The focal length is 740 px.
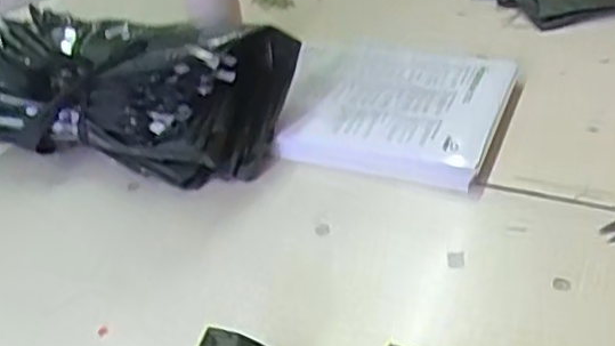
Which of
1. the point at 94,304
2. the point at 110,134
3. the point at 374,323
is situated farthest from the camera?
the point at 110,134

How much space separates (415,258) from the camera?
658mm

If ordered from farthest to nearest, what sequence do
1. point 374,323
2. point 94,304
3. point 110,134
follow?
1. point 110,134
2. point 94,304
3. point 374,323

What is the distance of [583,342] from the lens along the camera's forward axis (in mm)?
582

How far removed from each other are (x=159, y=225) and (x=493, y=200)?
32.9cm

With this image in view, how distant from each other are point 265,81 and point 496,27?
15.11 inches

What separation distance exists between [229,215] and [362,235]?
0.138 m

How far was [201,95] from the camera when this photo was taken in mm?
754

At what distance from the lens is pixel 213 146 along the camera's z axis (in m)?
0.751

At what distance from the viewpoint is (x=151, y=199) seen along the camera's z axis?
780 millimetres

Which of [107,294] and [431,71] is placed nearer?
[107,294]

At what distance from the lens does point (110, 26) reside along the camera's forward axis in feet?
2.935

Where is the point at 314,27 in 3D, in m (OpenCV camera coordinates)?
(0.010, -0.218, 1.111)

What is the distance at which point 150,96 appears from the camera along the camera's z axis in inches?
30.02

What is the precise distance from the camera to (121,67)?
768mm

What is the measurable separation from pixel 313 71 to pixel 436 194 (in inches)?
11.80

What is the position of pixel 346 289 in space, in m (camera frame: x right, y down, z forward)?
(0.034, 0.101, 0.646)

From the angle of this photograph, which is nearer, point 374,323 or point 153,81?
point 374,323

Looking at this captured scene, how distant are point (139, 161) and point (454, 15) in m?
0.494

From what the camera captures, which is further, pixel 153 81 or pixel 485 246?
pixel 153 81

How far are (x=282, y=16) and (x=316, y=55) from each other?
0.189 metres

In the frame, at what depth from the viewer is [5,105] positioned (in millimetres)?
830

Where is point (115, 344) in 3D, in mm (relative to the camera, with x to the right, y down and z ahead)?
(-160, 143, 638)
